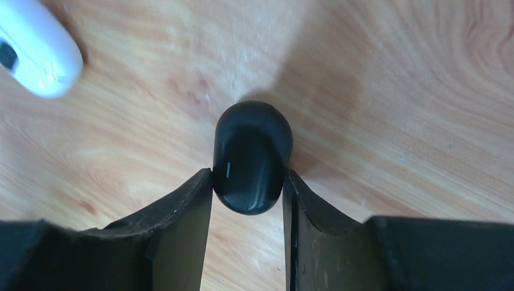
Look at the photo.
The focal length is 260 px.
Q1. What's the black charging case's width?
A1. about 1.5 in

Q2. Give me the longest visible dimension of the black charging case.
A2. about 2.3 in

